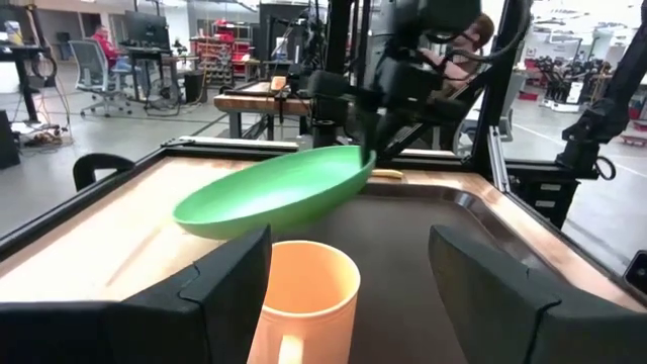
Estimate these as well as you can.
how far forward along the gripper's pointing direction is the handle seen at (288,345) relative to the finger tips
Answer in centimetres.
approximately 6.1cm
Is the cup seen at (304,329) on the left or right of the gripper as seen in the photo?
left
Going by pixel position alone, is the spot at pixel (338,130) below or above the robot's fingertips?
above
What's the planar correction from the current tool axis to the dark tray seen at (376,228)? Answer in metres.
right 0.067m and down 0.180m
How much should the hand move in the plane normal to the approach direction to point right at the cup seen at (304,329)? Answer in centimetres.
left 2.4cm and down 10.1cm
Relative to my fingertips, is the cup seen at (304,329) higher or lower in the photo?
lower
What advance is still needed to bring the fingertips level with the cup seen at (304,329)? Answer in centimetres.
approximately 6.6cm
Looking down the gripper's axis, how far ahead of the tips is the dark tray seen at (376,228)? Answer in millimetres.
approximately 356mm
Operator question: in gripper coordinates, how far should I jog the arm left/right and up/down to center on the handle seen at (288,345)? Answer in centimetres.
left 3.4cm and down 10.9cm
